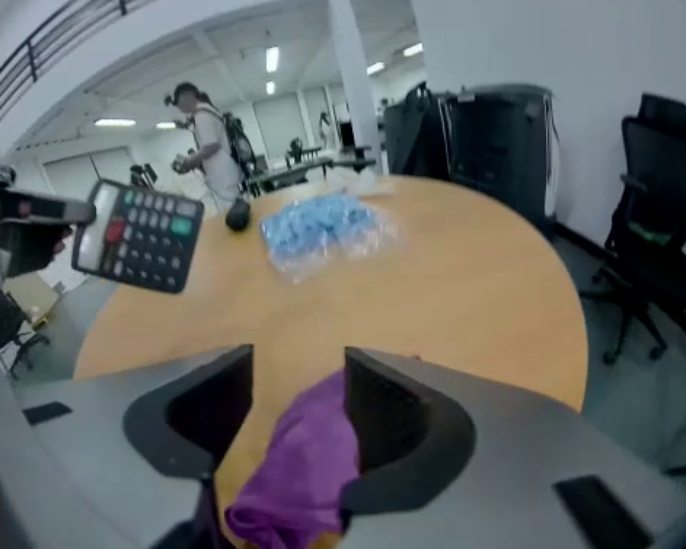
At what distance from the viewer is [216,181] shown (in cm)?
133.1

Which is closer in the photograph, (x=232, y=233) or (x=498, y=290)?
(x=498, y=290)

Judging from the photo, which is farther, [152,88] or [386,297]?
[152,88]

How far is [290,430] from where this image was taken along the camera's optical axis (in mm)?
162

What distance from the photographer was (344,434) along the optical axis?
16.6 centimetres

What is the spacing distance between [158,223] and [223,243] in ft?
1.104

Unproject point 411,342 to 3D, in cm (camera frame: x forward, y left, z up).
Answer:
(24.1, -7.5, -7.5)

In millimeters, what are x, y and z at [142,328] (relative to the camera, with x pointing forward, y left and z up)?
(291, 346, -110)

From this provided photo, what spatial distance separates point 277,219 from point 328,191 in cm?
20.3

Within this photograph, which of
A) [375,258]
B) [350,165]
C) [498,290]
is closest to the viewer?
[498,290]

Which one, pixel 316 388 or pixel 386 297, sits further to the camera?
pixel 386 297

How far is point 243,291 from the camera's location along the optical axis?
344 millimetres

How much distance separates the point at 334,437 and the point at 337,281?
212 millimetres

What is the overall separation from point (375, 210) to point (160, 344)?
47.3 centimetres

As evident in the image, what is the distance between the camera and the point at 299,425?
6.48 inches

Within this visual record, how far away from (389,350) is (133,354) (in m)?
0.374

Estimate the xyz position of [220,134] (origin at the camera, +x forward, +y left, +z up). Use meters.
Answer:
(1.194, 0.840, 0.981)

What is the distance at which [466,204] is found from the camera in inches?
18.71

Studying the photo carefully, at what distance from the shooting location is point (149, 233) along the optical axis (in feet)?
0.592

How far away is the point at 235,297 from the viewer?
335mm

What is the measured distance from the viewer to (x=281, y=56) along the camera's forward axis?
265.6 centimetres

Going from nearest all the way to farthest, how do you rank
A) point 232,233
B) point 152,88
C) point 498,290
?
1. point 498,290
2. point 232,233
3. point 152,88

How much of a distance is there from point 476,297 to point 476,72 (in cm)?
222.8
